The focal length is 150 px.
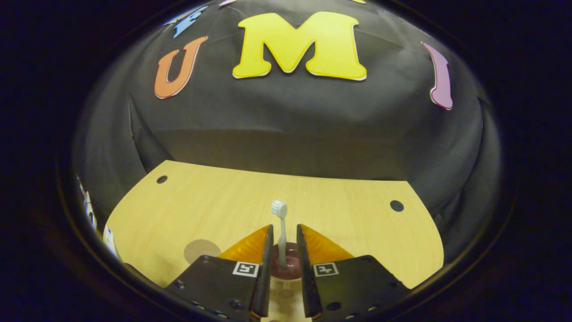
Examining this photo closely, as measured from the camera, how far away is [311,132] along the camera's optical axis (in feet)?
1.226

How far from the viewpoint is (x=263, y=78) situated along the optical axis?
0.999ft

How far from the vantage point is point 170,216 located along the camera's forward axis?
279mm

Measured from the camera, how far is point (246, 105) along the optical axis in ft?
1.177

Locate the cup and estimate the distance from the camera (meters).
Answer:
[286,266], 0.134 meters

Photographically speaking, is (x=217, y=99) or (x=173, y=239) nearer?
(x=173, y=239)

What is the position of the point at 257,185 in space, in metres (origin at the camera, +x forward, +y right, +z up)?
(0.400, -0.071, -0.033)

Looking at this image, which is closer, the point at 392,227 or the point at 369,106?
the point at 392,227

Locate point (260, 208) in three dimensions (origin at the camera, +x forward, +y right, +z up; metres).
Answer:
(0.328, -0.052, -0.086)

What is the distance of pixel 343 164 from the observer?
0.418 m

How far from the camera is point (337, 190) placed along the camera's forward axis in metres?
0.375

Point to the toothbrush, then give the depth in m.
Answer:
(282, 244), 0.139 m

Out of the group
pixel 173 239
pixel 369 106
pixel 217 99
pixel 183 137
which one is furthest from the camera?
pixel 183 137

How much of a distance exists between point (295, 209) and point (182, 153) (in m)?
0.536

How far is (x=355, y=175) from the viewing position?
435 mm

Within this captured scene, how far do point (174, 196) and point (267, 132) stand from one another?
350 mm

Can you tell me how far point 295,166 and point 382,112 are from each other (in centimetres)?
31.6

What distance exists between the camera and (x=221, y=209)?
0.320m

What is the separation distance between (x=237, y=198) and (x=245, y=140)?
20.2cm
